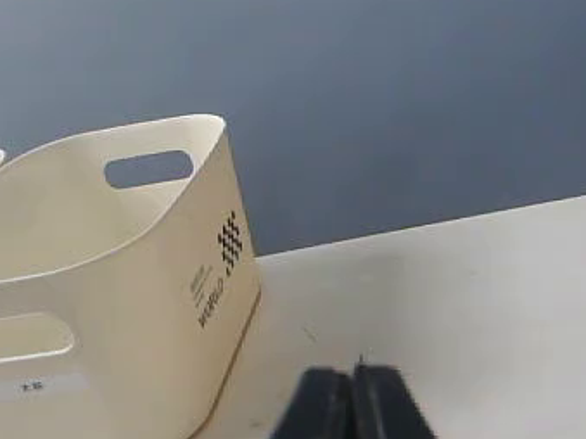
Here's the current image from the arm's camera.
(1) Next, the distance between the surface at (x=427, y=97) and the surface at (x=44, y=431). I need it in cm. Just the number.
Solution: 60.5
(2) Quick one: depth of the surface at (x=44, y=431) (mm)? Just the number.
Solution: 519
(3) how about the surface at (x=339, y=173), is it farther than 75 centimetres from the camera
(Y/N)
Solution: Y
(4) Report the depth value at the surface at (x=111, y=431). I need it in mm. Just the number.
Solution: 512
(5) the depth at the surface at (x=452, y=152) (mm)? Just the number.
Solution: 1000
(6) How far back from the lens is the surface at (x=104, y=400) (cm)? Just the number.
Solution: 50.0
